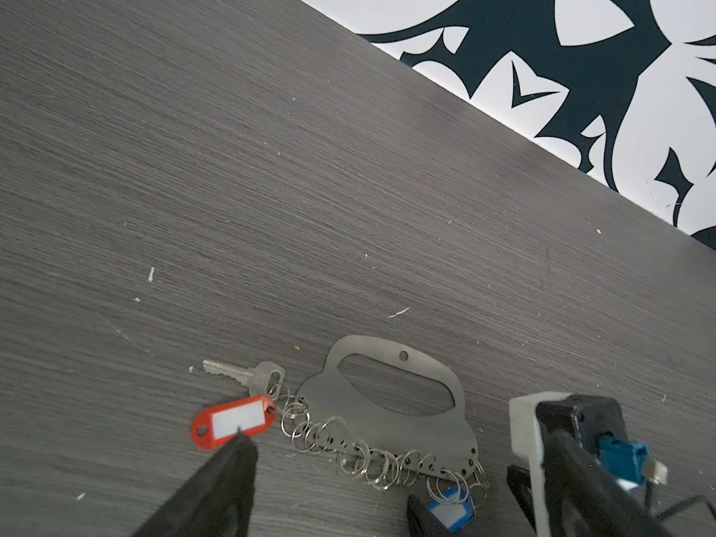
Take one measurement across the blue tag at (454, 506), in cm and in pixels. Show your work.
True size: about 2.7 cm
Edges: (441, 493), (469, 521)
Apparent size = sqrt((469 - 441)^2 + (521 - 493)^2) = 40 px
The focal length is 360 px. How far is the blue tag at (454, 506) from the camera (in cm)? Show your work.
Distance = focal length * true size / apparent size = 360 * 2.7 / 40 = 24.3 cm
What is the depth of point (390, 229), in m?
0.356
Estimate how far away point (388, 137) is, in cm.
41.5
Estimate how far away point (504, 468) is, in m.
0.295
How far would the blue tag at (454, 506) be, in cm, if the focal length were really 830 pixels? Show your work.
Distance = focal length * true size / apparent size = 830 * 2.7 / 40 = 56.0 cm
